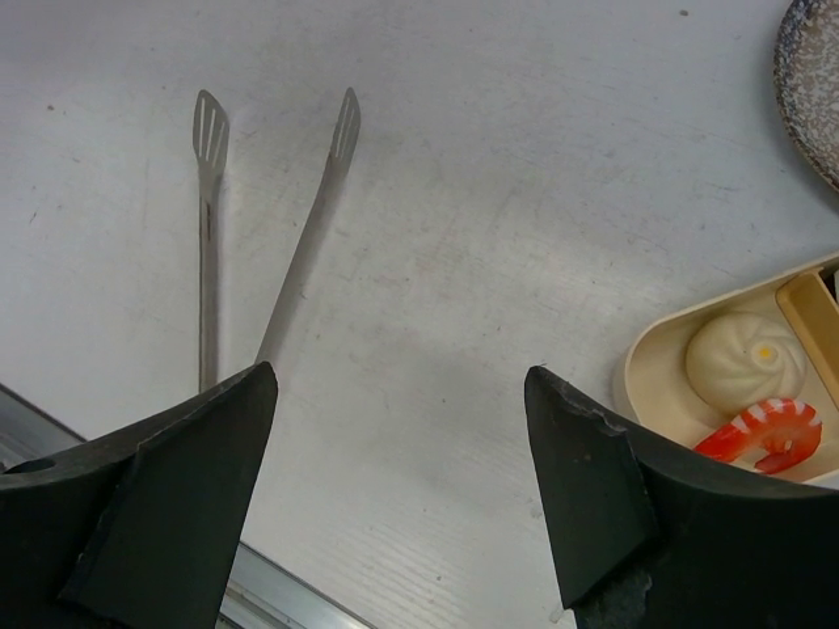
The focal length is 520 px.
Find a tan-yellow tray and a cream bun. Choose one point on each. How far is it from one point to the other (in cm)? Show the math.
Tan-yellow tray: pixel (656, 367), depth ≈ 30.8 cm
Cream bun: pixel (747, 357), depth ≈ 27.0 cm
Offset in the image plane ≈ 3.3 cm
Depth offset = 30.8 - 27.0 = 3.8 cm
Total distance = √(offset in the image plane² + depth offset²) = √(3.3² + 3.8²) = 5.0 cm
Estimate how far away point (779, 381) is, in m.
0.266
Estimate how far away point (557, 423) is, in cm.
11.4
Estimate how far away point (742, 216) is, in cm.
33.5
